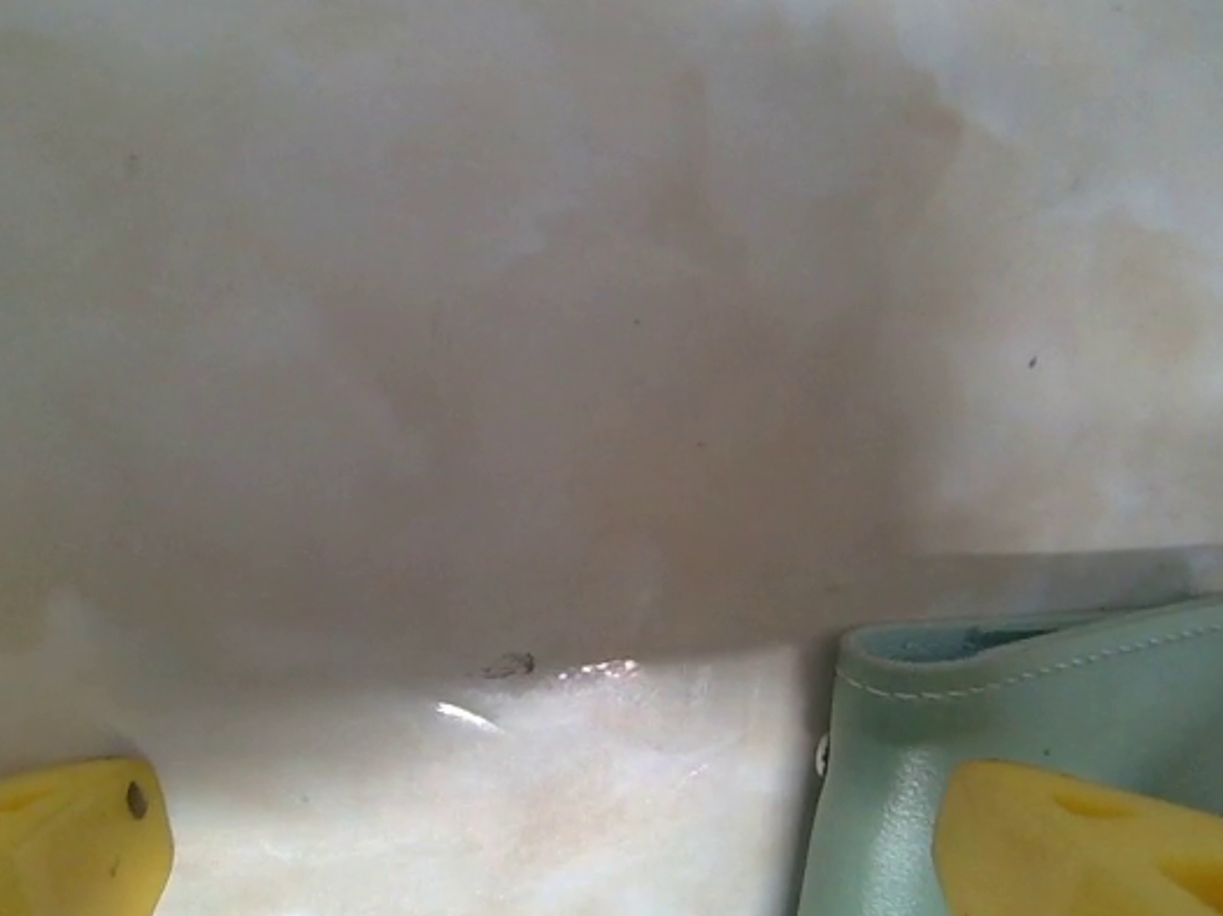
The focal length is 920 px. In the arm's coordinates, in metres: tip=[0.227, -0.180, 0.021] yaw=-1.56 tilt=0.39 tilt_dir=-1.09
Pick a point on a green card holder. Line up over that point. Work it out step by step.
Green card holder: pixel (1142, 700)
Spot straight below the gripper: (515, 743)
Error right in the picture ≈ 0.081 m
Error up in the picture ≈ -0.003 m
Picture right, in the arm's axes = (cos(yaw), sin(yaw)) = (cos(-1.56), sin(-1.56)) = (0.011, -1.000)
Picture up, in the arm's axes = (-sin(yaw), cos(yaw)) = (1.000, 0.011)
Move = error right * picture right + error up * picture up = 0.081 * (0.011, -1.000) + (-0.003) * (1.000, 0.011) = (-0.002, -0.081) m
Goal = tip + move = (0.227, -0.180) + (-0.002, -0.081) = (0.225, -0.261) m
Distance to move = sqrt((-0.002)^2 + (-0.081)^2) = 0.081 m
Lined up to begin with (within 0.02 m)? 0.081 >= 0.02, so no
